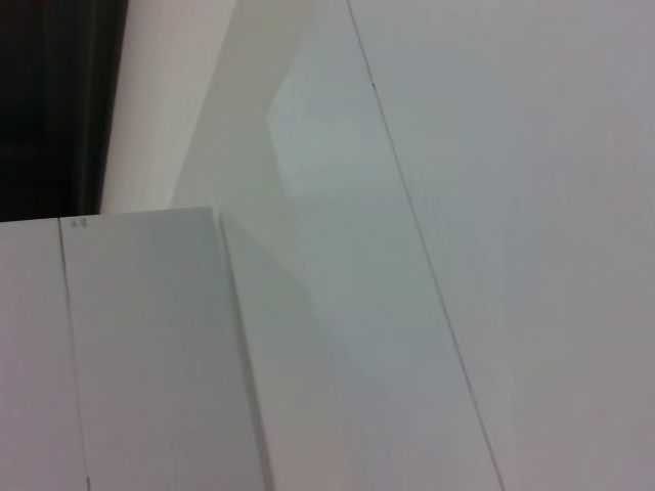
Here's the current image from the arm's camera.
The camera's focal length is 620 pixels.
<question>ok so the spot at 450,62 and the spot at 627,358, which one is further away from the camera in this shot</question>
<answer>The spot at 450,62</answer>
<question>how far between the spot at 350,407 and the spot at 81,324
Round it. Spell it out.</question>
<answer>Seventy-nine centimetres</answer>
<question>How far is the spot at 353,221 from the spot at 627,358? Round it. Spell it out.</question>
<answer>Forty-eight centimetres</answer>
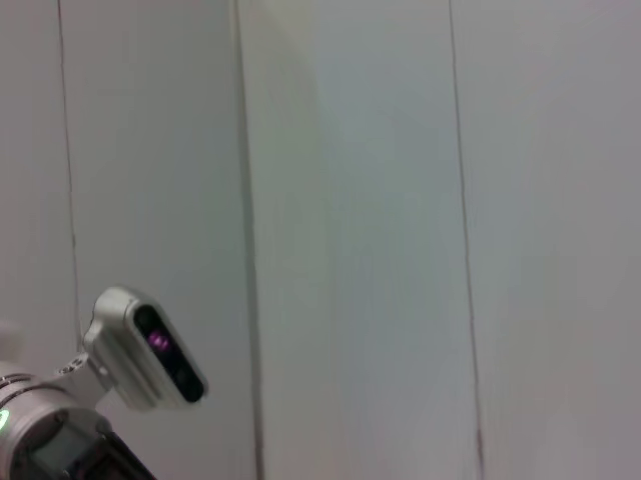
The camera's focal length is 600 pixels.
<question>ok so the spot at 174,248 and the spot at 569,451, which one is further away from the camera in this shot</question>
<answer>The spot at 174,248</answer>
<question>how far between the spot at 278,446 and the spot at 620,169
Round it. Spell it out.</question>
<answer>Ninety-six centimetres</answer>
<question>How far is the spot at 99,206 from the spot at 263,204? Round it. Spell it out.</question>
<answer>Thirty-seven centimetres</answer>
